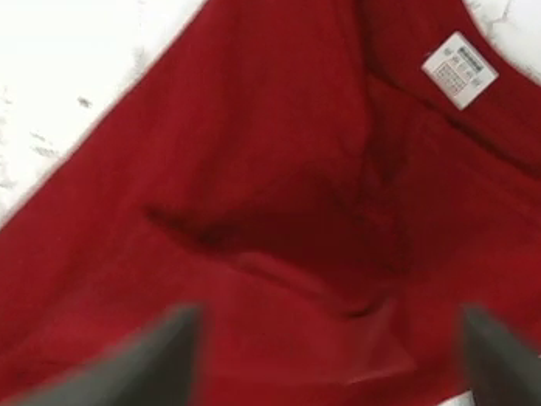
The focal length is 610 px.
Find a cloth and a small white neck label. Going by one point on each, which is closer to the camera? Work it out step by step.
Cloth: pixel (286, 180), depth ~ 28.9 cm
Small white neck label: pixel (458, 70), depth ~ 25.4 cm
Comparison: 25.4 < 28.9
Closer to the camera: small white neck label
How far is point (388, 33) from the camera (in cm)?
26.6
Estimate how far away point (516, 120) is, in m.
0.25
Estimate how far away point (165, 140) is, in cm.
31.2
